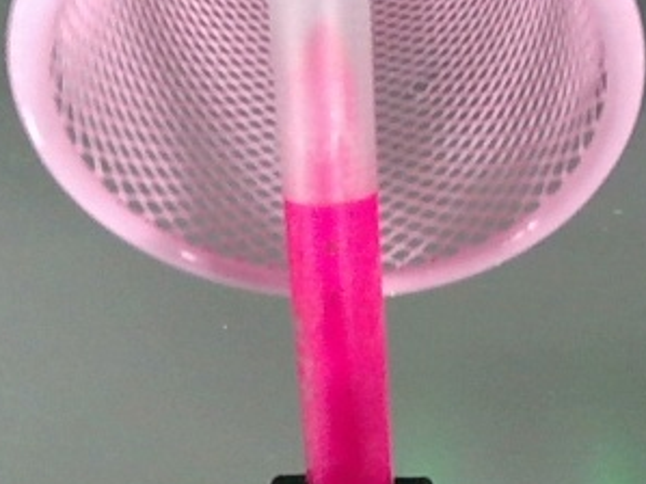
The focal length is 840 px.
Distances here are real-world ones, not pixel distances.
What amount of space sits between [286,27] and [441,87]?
6.0cm

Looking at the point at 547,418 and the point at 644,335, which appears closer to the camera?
the point at 644,335

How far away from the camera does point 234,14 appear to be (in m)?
0.186

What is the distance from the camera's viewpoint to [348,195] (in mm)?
128

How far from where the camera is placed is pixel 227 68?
0.176 m

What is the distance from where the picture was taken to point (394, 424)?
0.421m

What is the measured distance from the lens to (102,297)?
0.333m

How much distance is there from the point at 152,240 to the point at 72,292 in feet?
0.655

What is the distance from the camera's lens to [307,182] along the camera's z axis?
0.128 meters

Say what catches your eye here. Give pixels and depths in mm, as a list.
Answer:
- pink cup (519, 117): 153 mm
- pink marker (342, 344): 134 mm

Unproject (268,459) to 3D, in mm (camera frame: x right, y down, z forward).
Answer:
(-28, 117, 455)

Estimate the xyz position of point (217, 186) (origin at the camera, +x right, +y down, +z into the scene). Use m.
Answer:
(-0.019, -0.010, 0.158)

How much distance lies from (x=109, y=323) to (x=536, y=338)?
0.586 feet

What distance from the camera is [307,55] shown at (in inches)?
4.83

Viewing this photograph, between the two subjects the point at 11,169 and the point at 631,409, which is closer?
the point at 11,169

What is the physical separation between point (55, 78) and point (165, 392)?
291mm

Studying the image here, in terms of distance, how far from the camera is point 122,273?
32.1 cm

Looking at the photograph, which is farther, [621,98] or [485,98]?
[485,98]
